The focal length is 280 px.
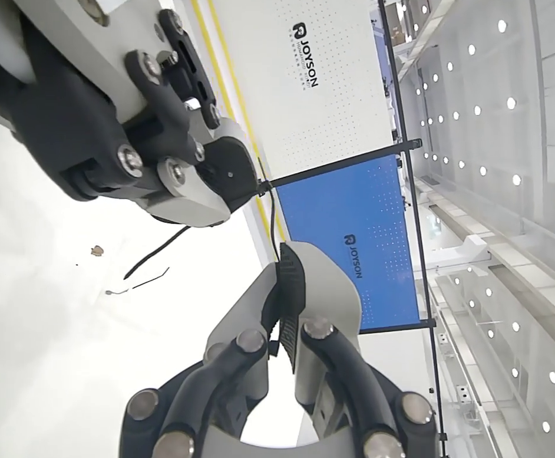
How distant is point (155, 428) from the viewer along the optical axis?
0.062 meters

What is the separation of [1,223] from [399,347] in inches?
110.60

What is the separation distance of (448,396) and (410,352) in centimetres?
321.3

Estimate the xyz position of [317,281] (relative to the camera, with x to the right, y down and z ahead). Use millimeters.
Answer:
(12, 17, 91)

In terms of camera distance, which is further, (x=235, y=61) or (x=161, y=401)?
(x=235, y=61)

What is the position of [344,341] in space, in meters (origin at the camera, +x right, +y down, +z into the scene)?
(0.017, 0.030, 0.074)

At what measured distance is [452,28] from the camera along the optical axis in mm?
5124

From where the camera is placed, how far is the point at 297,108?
159.3 cm

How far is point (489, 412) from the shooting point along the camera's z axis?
4492 millimetres

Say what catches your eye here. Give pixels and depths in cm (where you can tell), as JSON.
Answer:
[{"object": "small brown scrap", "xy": [95, 251], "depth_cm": 29.5}, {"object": "zip tie", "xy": [273, 218]}]

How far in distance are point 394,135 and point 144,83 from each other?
5.584ft

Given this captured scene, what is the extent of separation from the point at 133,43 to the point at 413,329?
2752 millimetres

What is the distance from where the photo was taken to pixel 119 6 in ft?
0.249

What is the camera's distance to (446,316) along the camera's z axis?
5335 mm

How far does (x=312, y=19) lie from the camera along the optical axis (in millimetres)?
1412

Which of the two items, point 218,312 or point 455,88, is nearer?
point 218,312

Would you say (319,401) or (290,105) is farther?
(290,105)

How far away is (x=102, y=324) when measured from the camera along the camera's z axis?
11.24 inches
